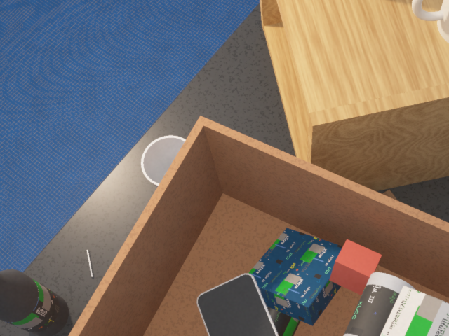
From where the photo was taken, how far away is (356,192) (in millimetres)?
686

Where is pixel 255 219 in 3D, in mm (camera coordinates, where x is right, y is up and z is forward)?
(44, -74, 913)

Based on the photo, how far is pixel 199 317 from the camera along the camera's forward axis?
0.866m

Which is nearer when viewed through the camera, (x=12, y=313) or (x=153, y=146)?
(x=12, y=313)

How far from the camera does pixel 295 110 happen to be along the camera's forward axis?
3.153ft

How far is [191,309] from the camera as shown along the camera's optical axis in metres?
0.871

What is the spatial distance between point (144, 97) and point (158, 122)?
2.997 ft

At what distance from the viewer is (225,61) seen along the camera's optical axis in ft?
3.368

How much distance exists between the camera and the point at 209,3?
6.563ft

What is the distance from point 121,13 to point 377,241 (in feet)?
4.772

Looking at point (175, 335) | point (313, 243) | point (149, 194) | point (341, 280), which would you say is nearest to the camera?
point (341, 280)

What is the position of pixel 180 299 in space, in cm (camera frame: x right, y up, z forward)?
(-6.0, -18.0, 87.8)

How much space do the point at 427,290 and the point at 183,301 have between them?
12.89 inches

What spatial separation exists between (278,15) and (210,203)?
1.077 feet

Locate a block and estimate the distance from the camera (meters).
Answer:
(354, 267), 0.716 meters

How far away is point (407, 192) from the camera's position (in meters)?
0.910

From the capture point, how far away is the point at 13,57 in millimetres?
1994
